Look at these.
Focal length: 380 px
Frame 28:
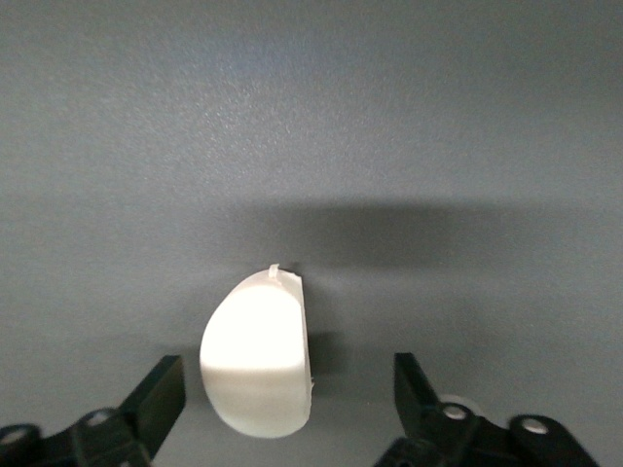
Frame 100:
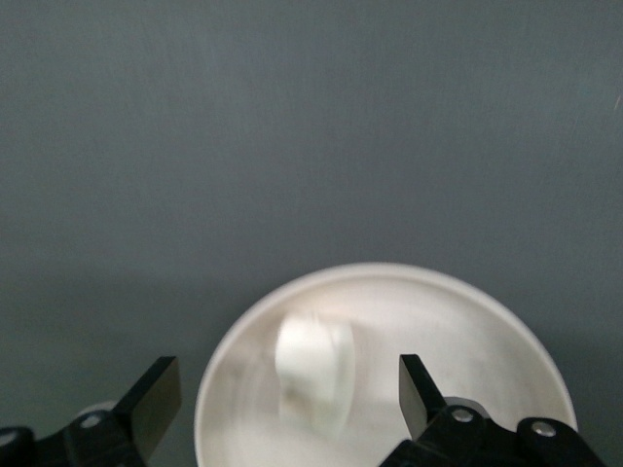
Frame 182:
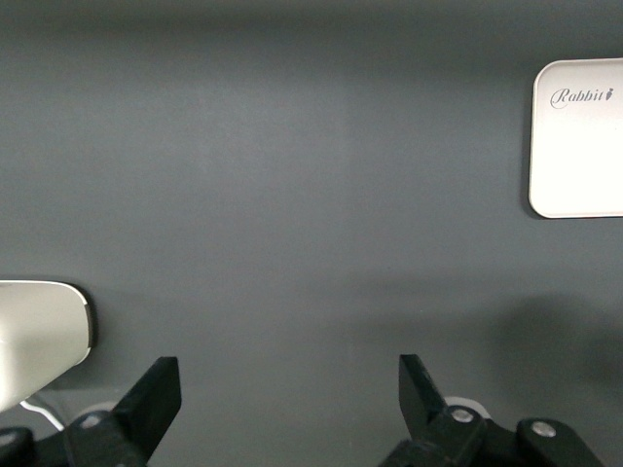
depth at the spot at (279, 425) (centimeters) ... 61.2
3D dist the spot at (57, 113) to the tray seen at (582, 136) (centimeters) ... 76.9
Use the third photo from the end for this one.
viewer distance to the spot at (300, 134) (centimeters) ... 16.6
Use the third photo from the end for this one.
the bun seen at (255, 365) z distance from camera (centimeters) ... 13.9
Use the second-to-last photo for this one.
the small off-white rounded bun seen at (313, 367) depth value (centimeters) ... 20.8
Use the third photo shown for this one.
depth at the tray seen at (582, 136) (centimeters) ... 54.3
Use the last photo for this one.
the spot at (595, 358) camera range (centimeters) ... 58.6
